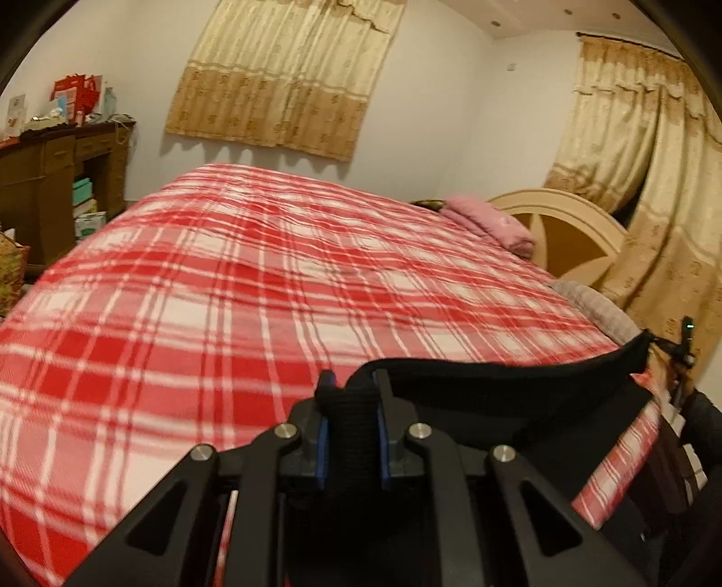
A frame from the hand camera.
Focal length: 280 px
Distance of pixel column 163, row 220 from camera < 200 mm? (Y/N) N
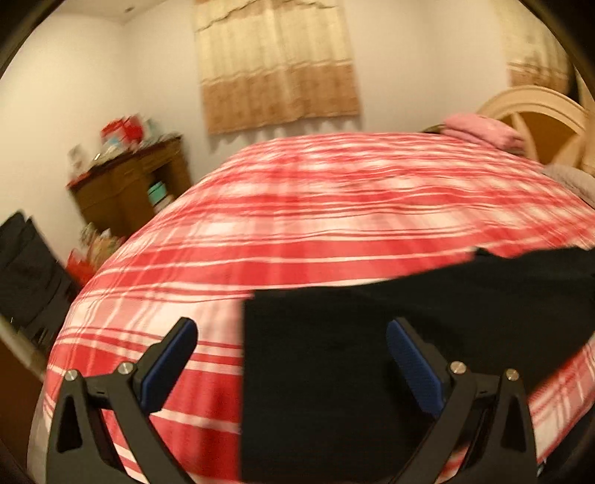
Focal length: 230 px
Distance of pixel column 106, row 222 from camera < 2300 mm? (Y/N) Y
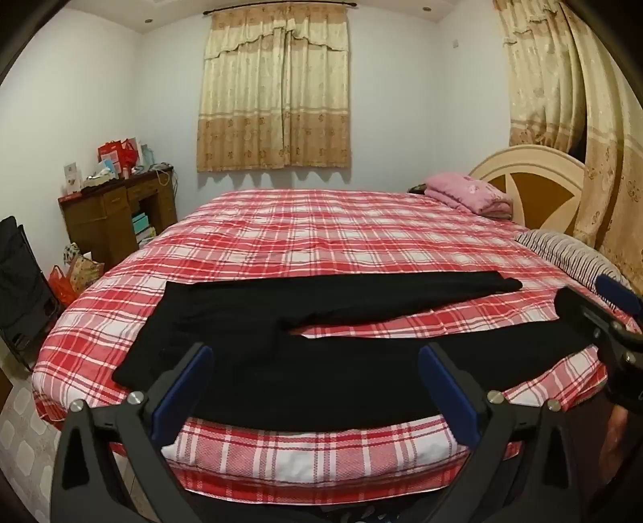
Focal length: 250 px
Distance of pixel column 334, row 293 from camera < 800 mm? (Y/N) Y
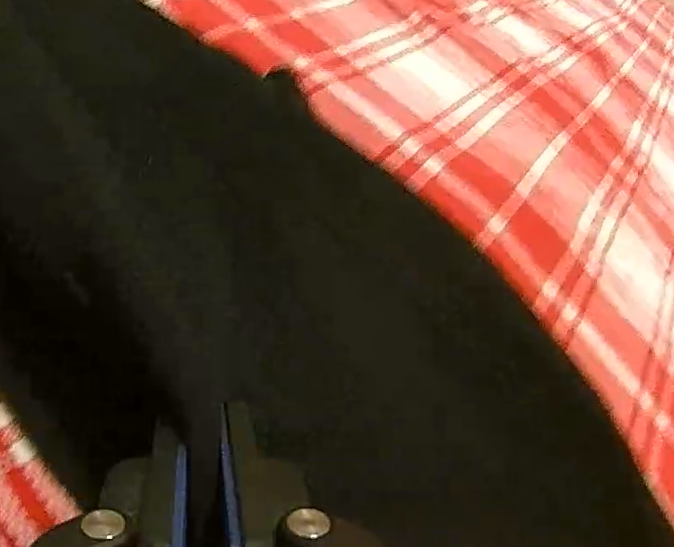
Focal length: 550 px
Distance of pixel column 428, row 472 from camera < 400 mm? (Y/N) Y
